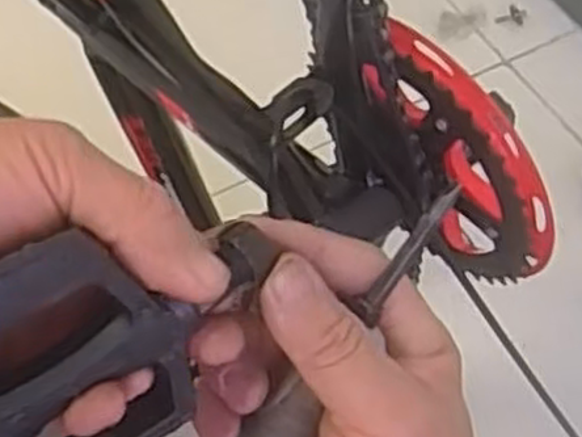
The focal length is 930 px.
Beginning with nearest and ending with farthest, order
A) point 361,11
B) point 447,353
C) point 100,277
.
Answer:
point 100,277 → point 447,353 → point 361,11

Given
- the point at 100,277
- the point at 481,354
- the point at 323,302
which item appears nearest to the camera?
the point at 100,277

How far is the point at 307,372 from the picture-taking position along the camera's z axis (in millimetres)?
297

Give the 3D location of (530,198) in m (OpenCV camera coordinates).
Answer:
(0.109, -0.009, 0.418)

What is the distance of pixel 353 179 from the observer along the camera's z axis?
456mm

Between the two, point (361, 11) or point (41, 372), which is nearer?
point (41, 372)

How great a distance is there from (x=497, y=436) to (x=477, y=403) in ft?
0.122

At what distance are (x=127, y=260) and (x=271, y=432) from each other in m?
0.091

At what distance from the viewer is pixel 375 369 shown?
29.7 centimetres

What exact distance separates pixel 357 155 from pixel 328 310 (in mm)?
164

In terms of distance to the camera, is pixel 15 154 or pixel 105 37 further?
pixel 105 37

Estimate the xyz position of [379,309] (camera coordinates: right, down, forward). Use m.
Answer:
(0.031, 0.031, 0.321)

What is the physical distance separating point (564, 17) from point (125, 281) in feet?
3.393

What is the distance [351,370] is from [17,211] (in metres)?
0.111

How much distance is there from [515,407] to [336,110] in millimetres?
558

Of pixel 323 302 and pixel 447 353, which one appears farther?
pixel 447 353

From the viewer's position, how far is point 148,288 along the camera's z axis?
278mm

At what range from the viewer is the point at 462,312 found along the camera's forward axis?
0.949 metres

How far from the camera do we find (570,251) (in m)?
0.991

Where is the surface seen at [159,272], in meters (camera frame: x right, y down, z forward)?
(-0.038, 0.016, 0.278)

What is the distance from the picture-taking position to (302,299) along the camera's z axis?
29.7cm

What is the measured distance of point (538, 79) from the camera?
1148 mm

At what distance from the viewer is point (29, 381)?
0.900 feet
